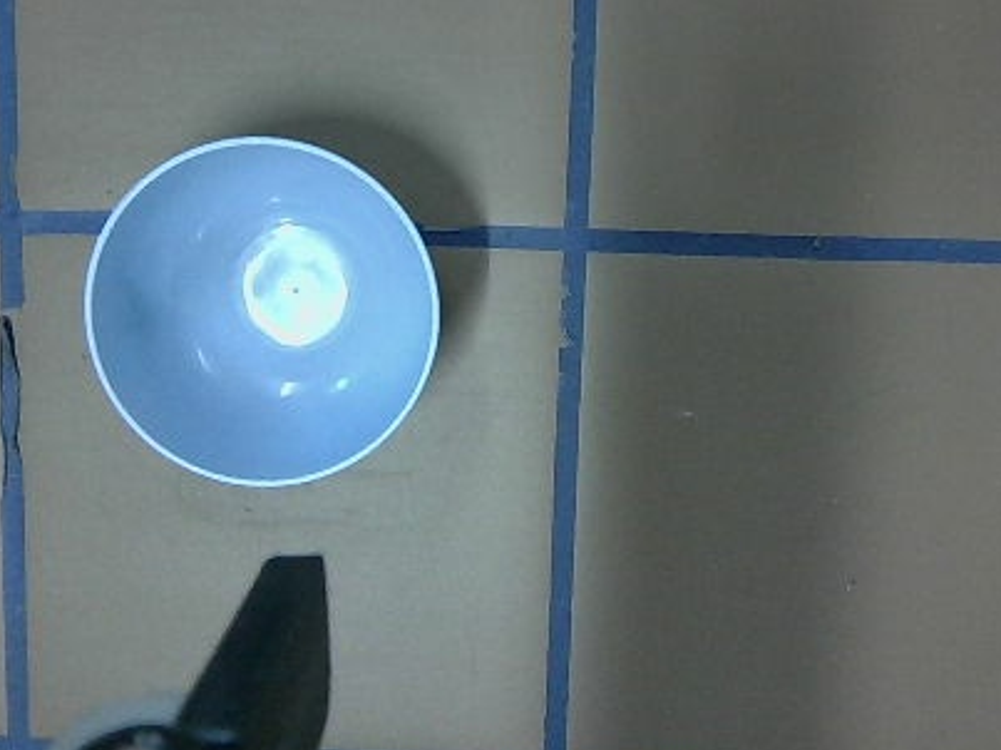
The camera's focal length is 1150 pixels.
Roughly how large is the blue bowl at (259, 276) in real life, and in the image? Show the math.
True size ≈ 13.5 cm
Edges: (136, 186), (386, 435)
Size in pixels = √((386 - 136)² + (435 - 186)²) = 353 px
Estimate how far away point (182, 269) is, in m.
0.475
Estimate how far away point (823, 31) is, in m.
0.477
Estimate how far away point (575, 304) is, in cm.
49.3
